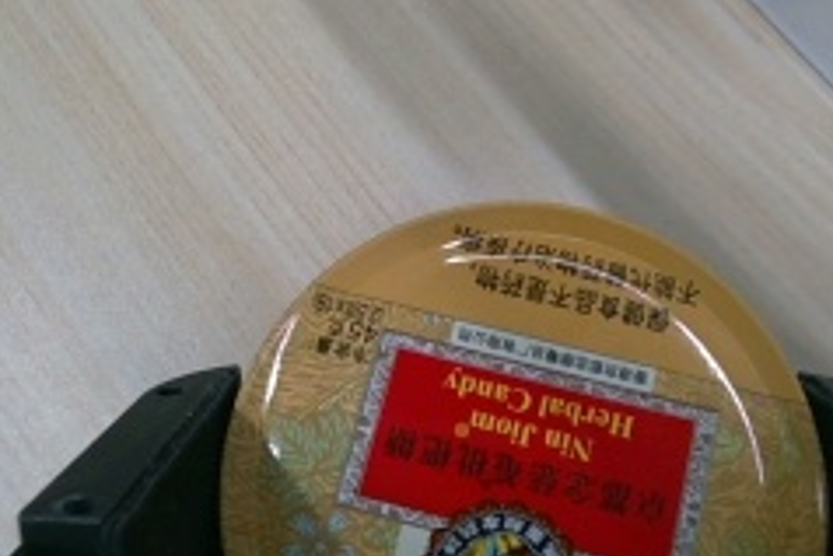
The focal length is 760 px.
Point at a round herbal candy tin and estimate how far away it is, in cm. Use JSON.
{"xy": [523, 487], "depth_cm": 7.4}
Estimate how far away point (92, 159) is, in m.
0.13
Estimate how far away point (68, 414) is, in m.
0.12
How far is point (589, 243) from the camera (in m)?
0.08
